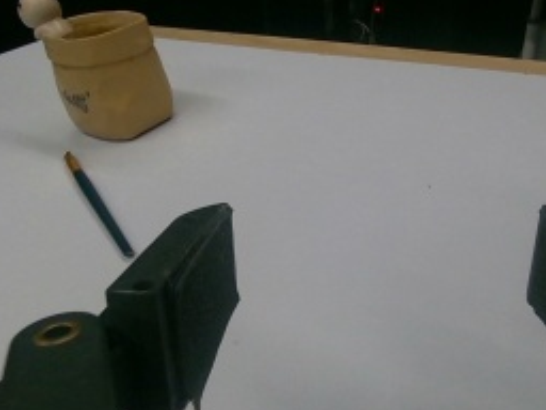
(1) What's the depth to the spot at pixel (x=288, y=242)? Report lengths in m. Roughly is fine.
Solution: 0.24 metres
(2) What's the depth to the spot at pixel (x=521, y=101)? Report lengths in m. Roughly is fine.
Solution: 0.32 metres
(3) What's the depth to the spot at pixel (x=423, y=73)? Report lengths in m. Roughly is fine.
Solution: 0.39 metres
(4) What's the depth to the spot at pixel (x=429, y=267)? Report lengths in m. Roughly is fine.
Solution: 0.21 metres
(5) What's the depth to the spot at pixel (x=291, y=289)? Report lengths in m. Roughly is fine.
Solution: 0.21 metres
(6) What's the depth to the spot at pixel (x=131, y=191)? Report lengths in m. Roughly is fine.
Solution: 0.31 metres
